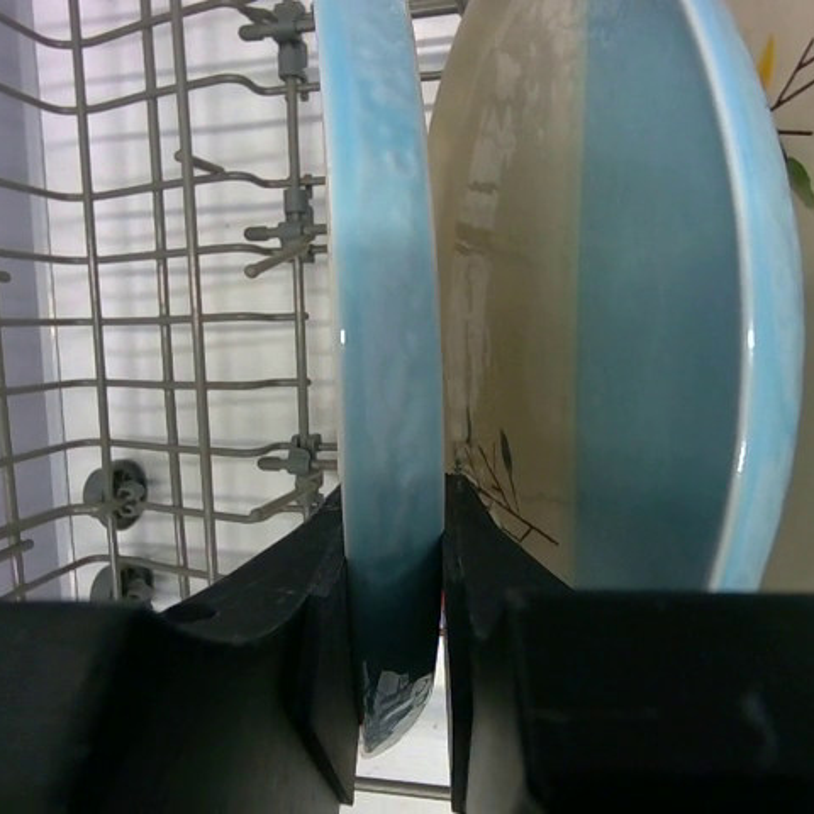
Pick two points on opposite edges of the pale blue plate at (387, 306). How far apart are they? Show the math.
Physical size ≈ 1.4 cm
Edges: (339, 377), (439, 372)
Apparent size = √((439 - 339)² + (377 - 372)²) = 100 px
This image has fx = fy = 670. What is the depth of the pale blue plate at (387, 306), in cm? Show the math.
Distance from the camera = focal length · physical size / apparent size = 670 · 1.4 / 100 = 9.4 cm
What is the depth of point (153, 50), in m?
0.298
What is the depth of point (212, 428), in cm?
32.4
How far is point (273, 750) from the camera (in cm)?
6.2
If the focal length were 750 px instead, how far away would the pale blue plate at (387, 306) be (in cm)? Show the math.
Distance from the camera = focal length · physical size / apparent size = 750 · 1.4 / 100 = 10.5 cm
